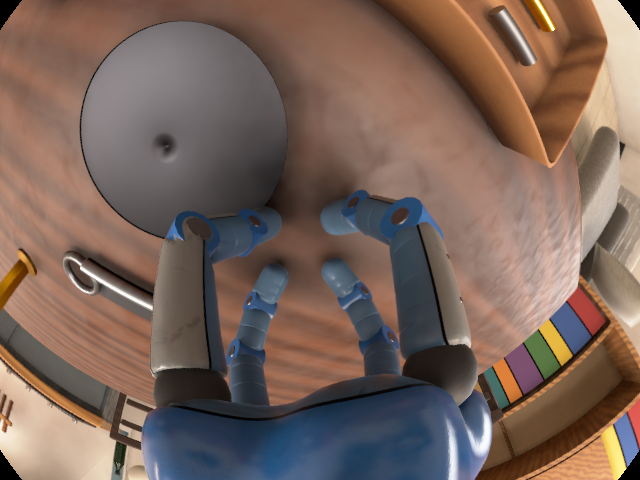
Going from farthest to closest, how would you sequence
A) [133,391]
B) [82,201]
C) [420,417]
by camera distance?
1. [133,391]
2. [82,201]
3. [420,417]

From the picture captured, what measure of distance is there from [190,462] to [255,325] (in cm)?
10.5

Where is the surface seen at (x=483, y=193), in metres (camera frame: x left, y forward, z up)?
(-0.119, 0.137, 0.034)

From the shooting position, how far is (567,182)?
13.6 cm

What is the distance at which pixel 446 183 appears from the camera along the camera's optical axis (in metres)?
0.130

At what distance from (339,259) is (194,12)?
167 millimetres

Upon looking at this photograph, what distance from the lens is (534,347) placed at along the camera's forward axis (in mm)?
878

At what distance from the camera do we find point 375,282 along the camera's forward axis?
0.567 feet

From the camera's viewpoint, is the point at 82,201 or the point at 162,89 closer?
the point at 162,89

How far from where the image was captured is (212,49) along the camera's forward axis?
0.066 metres

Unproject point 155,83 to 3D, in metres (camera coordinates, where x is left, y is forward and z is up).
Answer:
(0.075, 0.069, 0.072)

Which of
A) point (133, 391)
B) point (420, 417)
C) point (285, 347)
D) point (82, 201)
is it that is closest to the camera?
point (420, 417)

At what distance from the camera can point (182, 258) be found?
56 millimetres

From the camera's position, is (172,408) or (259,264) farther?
(259,264)

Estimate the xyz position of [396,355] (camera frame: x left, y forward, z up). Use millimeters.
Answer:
(-41, 108, -61)

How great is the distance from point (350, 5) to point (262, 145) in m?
0.086

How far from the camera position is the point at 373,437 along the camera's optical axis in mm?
20

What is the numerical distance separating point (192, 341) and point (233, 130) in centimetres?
9.0

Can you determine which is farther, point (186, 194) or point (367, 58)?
point (186, 194)

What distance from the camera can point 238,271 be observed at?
153 mm

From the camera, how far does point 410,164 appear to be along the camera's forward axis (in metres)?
0.122

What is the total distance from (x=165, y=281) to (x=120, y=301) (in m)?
0.189

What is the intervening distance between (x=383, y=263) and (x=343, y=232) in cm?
5.9
